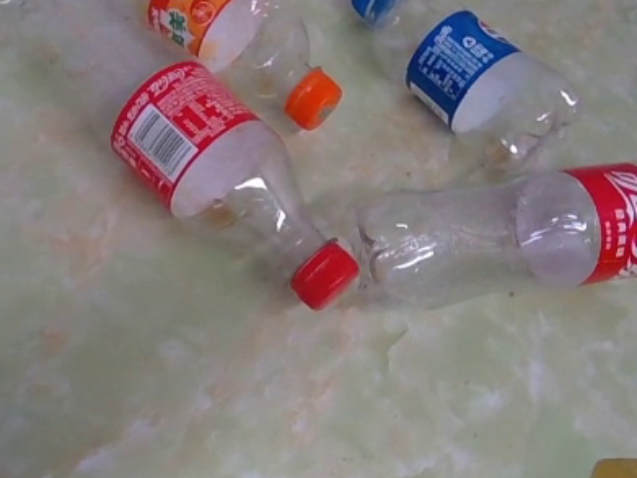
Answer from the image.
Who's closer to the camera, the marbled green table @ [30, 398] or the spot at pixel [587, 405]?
the marbled green table @ [30, 398]
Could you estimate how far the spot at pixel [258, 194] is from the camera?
29.2 centimeters
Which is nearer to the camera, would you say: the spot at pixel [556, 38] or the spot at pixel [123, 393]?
the spot at pixel [123, 393]
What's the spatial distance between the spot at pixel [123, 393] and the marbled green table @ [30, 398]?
3.9 centimeters
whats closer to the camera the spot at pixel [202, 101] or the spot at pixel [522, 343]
the spot at pixel [202, 101]
